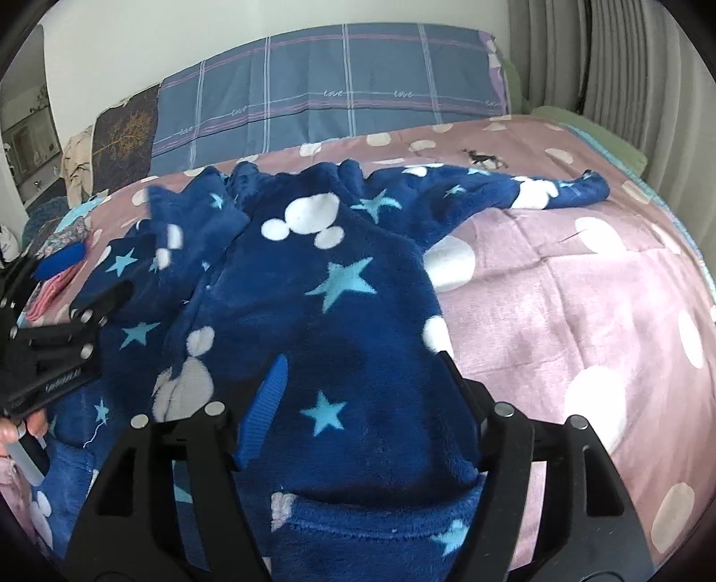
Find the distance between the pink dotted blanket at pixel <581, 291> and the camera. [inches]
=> It's about 7.0 in away.
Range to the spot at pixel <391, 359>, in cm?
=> Roughly 16.3 cm from the viewpoint.
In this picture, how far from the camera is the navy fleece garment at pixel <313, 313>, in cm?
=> Roughly 19.4 cm from the viewpoint.
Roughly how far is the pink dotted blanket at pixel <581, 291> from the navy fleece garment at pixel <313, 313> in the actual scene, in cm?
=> The distance is about 22.5 cm.
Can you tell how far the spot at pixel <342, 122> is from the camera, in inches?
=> Somewhere near 32.1 in.
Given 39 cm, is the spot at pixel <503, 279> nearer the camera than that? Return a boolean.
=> true
